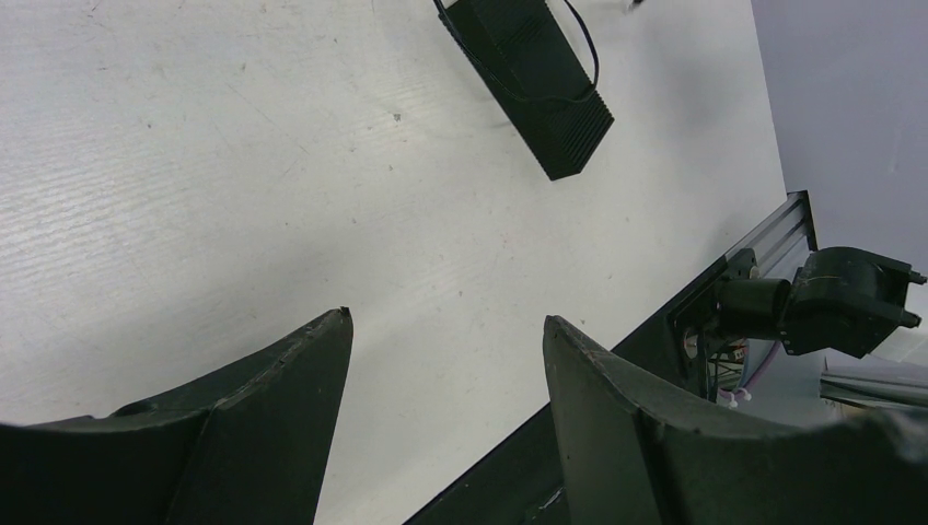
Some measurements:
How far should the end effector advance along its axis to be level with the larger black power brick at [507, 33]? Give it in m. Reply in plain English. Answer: Along the gripper's pointing direction, the larger black power brick at [507, 33] lies ahead of the fingertips by 0.223 meters.
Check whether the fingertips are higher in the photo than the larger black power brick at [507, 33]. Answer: No.
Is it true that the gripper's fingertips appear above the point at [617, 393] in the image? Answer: Yes.
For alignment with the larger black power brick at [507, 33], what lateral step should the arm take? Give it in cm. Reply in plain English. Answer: The TCP must translate sideways to align with the larger black power brick at [507, 33], by 3.1 centimeters to the right.
